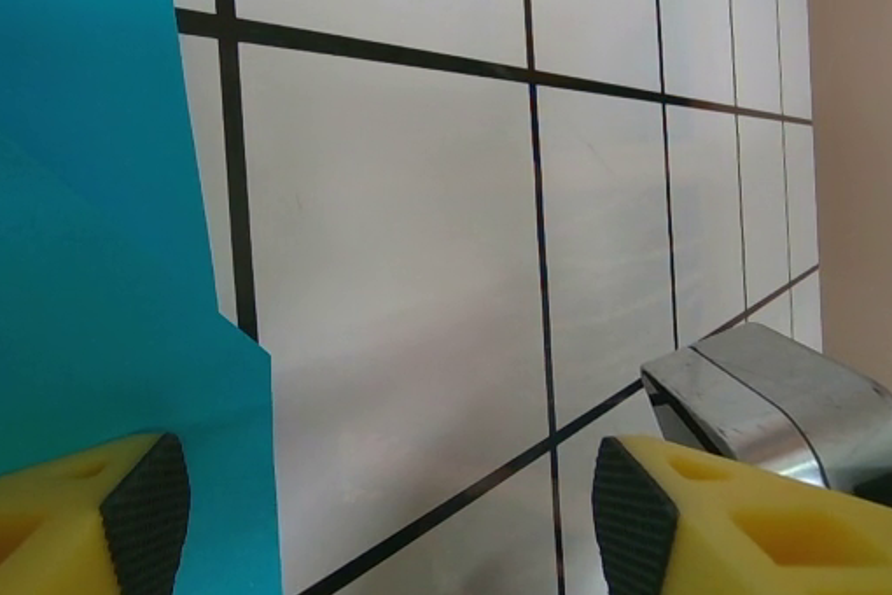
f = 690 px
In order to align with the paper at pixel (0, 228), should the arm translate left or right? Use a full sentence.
To center on the paper at pixel (0, 228), the arm must translate left.
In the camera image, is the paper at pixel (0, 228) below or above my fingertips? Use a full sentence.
In the camera image, the paper at pixel (0, 228) is above the fingertips.
